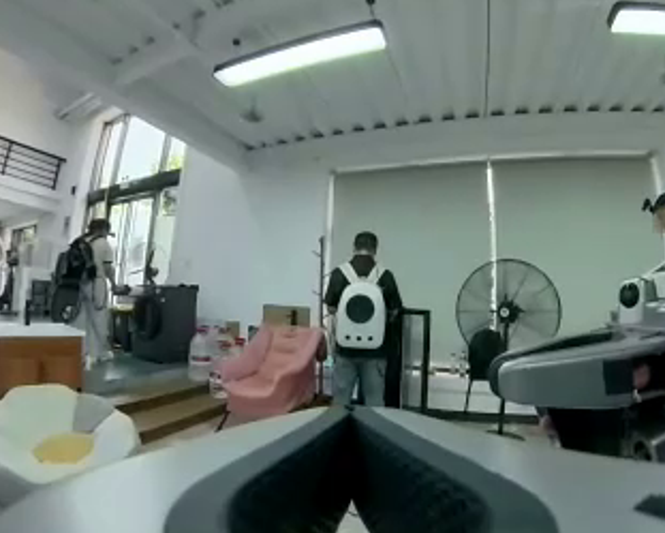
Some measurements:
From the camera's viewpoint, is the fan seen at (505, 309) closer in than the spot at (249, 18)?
No.

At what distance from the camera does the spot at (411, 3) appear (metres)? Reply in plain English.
The spot at (411, 3) has a depth from the camera of 1.66 metres.

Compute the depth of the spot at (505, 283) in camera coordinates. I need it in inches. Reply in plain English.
From where the picture was taken, the spot at (505, 283) is about 91 inches away.

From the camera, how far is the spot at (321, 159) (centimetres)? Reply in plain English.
Seen from the camera, the spot at (321, 159) lies at a depth of 376 centimetres.

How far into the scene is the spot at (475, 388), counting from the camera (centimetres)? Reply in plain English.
The distance from the camera to the spot at (475, 388) is 281 centimetres.

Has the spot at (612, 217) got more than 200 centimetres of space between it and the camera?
Yes.

